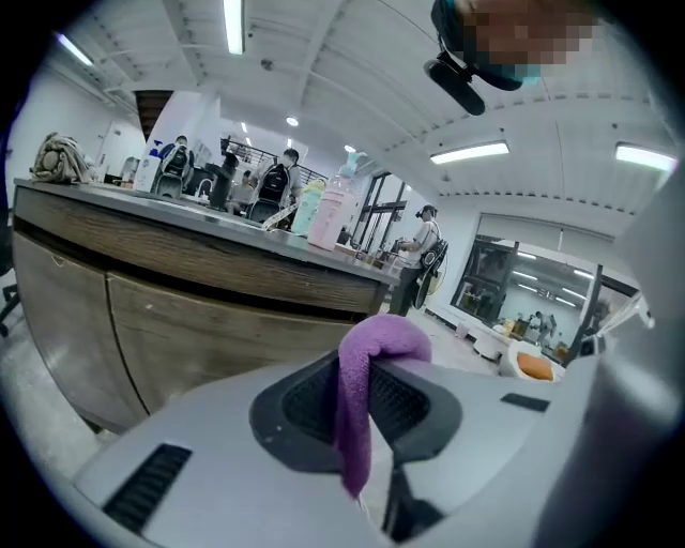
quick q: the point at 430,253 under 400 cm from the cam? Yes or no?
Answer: Yes
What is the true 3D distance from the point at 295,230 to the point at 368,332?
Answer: Going straight from the point at 295,230 to the point at 368,332 covers 49.2 cm.
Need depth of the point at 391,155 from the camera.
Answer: The camera is separated from the point at 391,155 by 277.9 cm.
